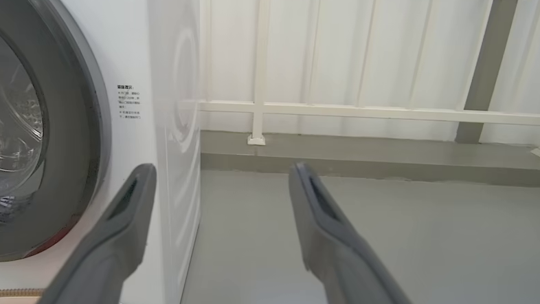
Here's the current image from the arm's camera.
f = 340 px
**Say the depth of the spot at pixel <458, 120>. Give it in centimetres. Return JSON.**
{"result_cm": 134.4}

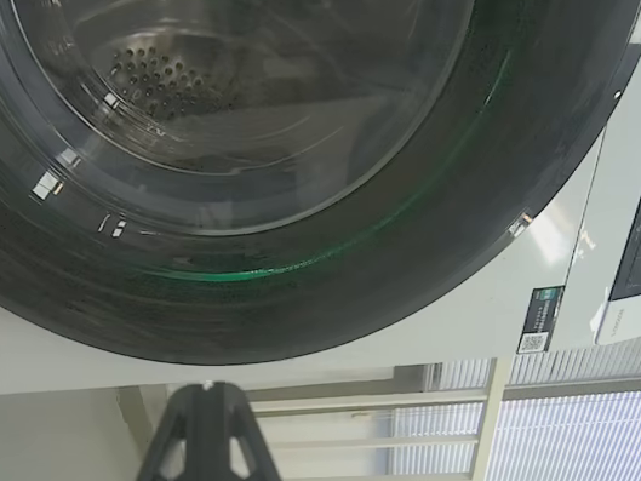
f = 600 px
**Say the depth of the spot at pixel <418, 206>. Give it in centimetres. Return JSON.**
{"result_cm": 39.6}

